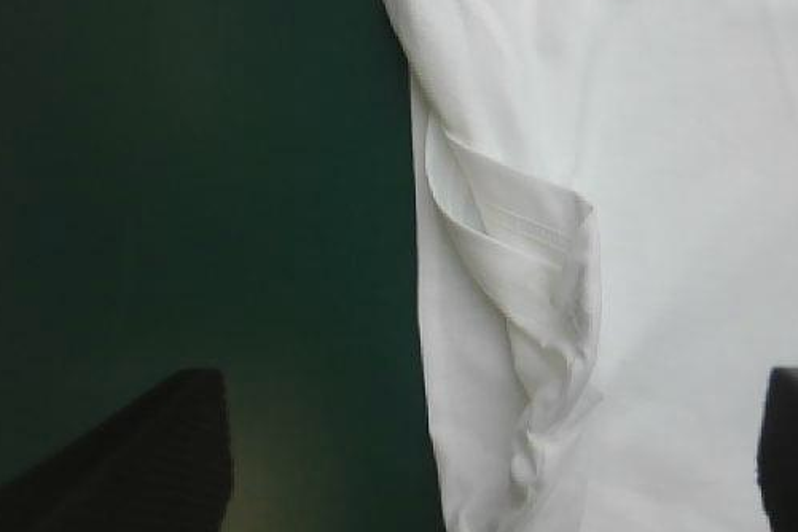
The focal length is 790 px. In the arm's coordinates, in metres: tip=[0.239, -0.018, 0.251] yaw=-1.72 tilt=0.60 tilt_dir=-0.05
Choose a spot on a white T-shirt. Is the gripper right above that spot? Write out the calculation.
White T-shirt: pixel (712, 94)
Going straight down, the gripper lands at: (528, 412)
Gap right in the picture: about 0.077 m
Gap up in the picture: about 0.122 m
Picture right, in the arm's axes = (cos(yaw), sin(yaw)) = (cos(-1.72), sin(-1.72)) = (-0.149, -0.989)
Picture up, in the arm's axes = (-sin(yaw), cos(yaw)) = (0.989, -0.149)
Move = gap right * picture right + gap up * picture up = 0.077 * (-0.149, -0.989) + 0.122 * (0.989, -0.149) = (0.109, -0.094) m
Goal = tip + move = (0.239, -0.018) + (0.109, -0.094) = (0.348, -0.112) m
Distance to move = sqrt(0.109^2 + (-0.094)^2) = 0.144 m
Lined up (within 0.02 m)? 0.144 >= 0.02, so no
